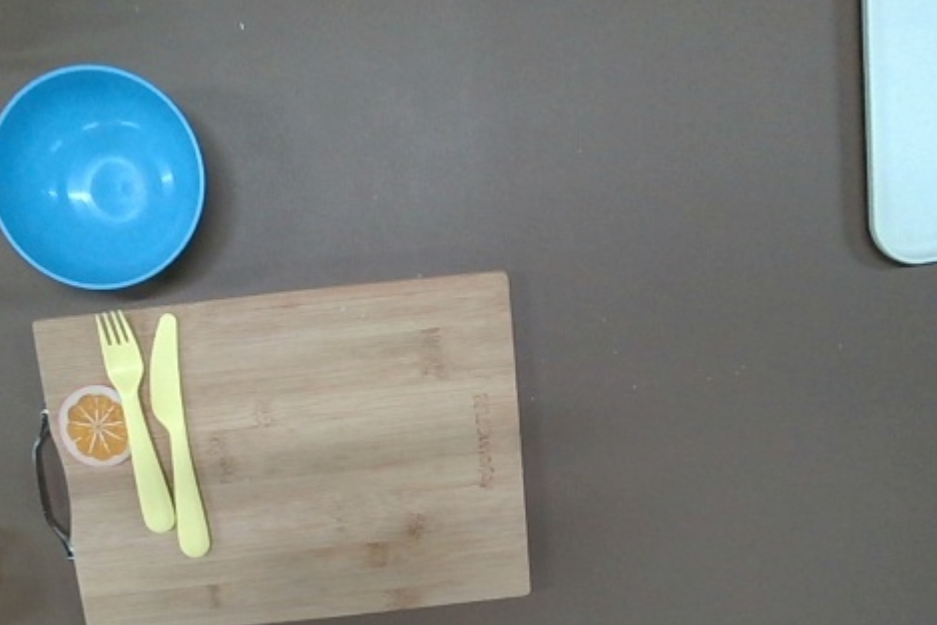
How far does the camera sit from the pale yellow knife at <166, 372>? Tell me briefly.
0.534 meters from the camera.
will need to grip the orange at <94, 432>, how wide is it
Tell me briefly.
Somewhere near 0.044 meters.
